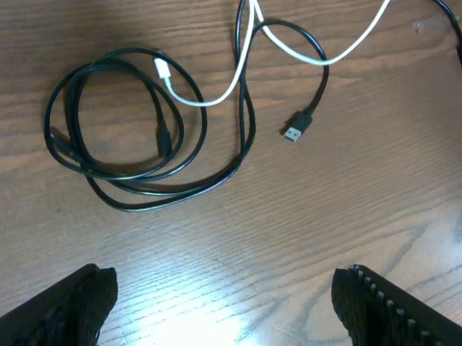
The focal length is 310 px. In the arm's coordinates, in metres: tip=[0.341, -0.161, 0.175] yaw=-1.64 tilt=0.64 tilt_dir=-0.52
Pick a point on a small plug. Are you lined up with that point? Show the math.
Small plug: at (299, 121)
Where the gripper would land if it went straight down: (158, 235)
Error right in the image ≈ 0.132 m
Error up in the image ≈ 0.109 m
Image right, in the arm's axes = (cos(yaw), sin(yaw)) = (cos(-1.64), sin(-1.64)) = (-0.069, -0.998)
Image up, in the arm's axes = (-sin(yaw), cos(yaw)) = (0.998, -0.069)
Move = error right × image right + error up × image up = 0.132 × (-0.069, -0.998) + 0.109 × (0.998, -0.069) = (0.100, -0.139) m
New position = tip + move = (0.341, -0.161) + (0.100, -0.139) = (0.441, -0.300) m
Length of the move = √(0.100² + (-0.139)²) = 0.171 m
Lined up (within 0.02 m)? 0.171 ≥ 0.02, so no
